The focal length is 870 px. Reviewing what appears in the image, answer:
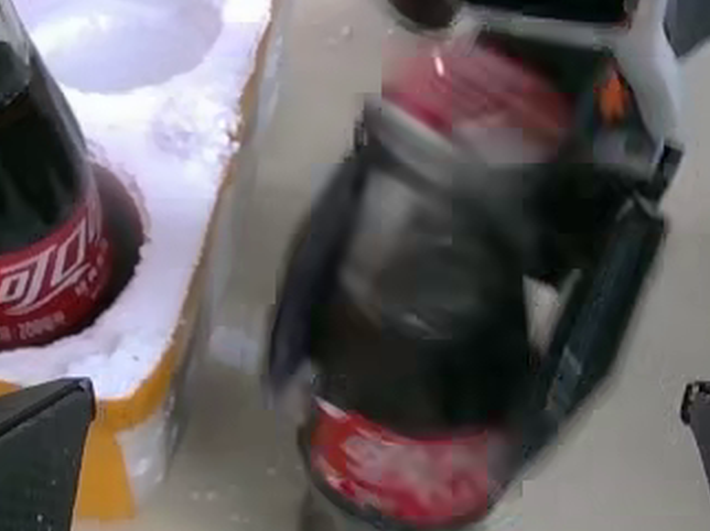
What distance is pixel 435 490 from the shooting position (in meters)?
0.20

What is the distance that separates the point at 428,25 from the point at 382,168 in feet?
0.83

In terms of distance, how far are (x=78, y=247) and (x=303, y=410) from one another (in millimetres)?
63

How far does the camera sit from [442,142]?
0.603 feet

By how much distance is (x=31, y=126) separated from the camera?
0.17 metres

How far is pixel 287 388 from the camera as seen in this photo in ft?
0.65

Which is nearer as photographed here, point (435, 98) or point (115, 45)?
point (435, 98)

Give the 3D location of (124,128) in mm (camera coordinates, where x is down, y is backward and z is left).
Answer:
(-36, -234, 62)

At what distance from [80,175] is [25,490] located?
0.413 ft

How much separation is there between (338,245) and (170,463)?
4.64 inches

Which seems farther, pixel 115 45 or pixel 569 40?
pixel 115 45

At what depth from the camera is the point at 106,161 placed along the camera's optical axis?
0.744ft

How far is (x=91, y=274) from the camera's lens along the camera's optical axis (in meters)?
0.20

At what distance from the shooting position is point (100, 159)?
22.8 cm

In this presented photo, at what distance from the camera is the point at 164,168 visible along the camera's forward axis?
8.87 inches

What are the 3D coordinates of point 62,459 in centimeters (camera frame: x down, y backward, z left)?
(2.0, -8.8, 3.1)

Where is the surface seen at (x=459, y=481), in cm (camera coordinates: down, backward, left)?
(4.9, -19.4, -2.3)

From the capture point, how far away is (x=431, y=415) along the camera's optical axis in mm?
184

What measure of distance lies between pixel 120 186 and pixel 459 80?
0.09m

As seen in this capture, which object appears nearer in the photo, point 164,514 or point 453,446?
point 453,446
